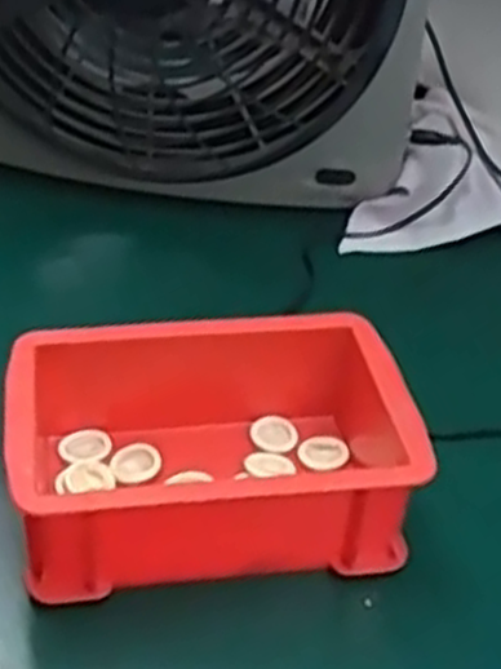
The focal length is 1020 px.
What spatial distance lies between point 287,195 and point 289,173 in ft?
0.058

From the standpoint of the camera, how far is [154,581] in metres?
0.383

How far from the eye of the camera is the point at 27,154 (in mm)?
632

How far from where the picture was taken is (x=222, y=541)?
0.372 m

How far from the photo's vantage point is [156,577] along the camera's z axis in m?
0.381

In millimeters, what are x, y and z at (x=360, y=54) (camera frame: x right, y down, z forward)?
(59, -148, 531)

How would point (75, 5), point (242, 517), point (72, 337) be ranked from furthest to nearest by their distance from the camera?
point (75, 5), point (72, 337), point (242, 517)

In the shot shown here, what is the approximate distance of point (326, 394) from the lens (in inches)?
17.64

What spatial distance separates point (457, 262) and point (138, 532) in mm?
292

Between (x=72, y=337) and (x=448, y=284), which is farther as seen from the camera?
(x=448, y=284)

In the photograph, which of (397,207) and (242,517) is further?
(397,207)

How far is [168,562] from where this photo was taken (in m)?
0.375

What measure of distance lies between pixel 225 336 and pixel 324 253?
174mm

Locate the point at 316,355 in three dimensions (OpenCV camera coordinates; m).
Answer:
(0.028, 0.009, 0.435)

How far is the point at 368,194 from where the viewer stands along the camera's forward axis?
0.598 metres

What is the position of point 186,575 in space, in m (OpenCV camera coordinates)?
(-0.024, 0.088, 0.384)

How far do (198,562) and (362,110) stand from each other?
0.280m

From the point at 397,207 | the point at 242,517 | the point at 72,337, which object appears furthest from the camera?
the point at 397,207

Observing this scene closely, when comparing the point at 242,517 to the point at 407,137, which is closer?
the point at 242,517

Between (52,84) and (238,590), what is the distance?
319 millimetres

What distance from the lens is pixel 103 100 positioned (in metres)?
0.581

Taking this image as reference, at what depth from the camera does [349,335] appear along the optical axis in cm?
43.0

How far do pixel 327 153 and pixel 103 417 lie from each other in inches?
8.78
